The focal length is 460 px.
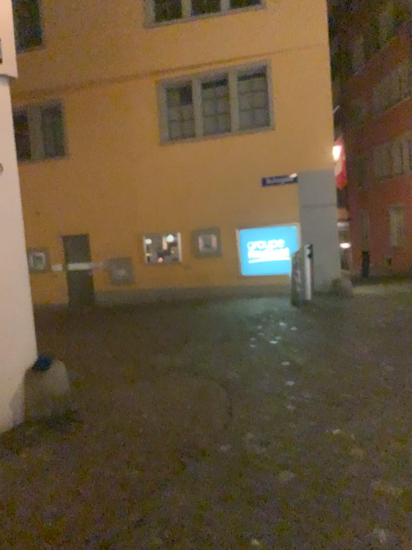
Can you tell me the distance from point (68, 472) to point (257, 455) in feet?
4.29

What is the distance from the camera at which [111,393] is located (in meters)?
4.66

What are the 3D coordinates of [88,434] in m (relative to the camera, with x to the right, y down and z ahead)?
(-0.95, 1.34, 3.76)

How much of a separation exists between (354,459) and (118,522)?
154 cm

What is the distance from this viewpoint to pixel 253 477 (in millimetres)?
2945

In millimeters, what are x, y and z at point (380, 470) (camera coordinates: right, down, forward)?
(1087, 1253, 2887)

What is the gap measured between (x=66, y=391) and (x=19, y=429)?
510 mm

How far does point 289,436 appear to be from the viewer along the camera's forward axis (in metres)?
3.48

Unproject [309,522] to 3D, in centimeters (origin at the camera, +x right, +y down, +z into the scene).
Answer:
(55, 133, 244)

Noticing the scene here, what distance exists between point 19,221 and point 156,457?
2296 millimetres

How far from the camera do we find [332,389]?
14.4 ft

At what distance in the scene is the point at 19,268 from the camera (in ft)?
13.4

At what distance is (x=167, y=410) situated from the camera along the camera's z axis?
4.18 m

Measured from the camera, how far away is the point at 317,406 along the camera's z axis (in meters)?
4.02

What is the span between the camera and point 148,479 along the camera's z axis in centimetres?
304

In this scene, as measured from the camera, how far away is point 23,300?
411 cm
